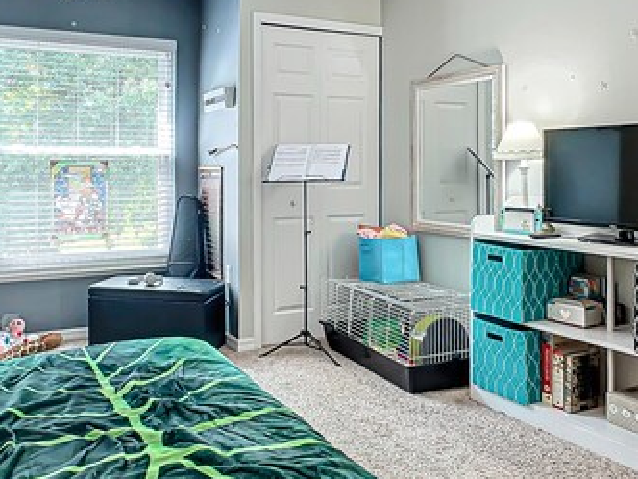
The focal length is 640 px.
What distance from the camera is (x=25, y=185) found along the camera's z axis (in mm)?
4455

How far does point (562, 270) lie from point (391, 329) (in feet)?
3.52

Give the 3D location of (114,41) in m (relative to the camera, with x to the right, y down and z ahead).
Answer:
(-1.55, -1.49, 4.63)

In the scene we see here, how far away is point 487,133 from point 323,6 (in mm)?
1571

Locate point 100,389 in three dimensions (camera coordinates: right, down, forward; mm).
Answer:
(-688, 467, 2009)

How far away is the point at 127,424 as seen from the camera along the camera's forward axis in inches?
69.0

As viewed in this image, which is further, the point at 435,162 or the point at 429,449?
the point at 435,162

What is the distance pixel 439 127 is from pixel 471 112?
0.31 metres

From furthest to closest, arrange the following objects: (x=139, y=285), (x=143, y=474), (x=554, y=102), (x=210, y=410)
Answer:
(x=139, y=285)
(x=554, y=102)
(x=210, y=410)
(x=143, y=474)

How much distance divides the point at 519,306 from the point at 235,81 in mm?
2373

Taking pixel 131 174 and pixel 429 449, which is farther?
pixel 131 174

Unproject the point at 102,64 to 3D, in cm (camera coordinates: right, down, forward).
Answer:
(-163, -132, 464)

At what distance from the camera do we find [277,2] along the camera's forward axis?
14.5 ft

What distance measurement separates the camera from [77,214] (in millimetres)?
4657

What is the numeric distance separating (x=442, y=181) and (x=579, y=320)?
1.46 metres

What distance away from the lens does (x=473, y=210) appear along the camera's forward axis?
4.17m

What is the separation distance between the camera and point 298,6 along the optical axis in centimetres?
451

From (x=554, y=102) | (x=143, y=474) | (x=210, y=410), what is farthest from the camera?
(x=554, y=102)

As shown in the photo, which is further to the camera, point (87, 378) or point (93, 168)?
point (93, 168)

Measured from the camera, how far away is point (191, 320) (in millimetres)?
4152

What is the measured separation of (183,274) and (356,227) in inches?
52.9

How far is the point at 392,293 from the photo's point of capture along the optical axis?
13.8ft

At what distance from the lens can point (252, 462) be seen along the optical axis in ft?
5.08
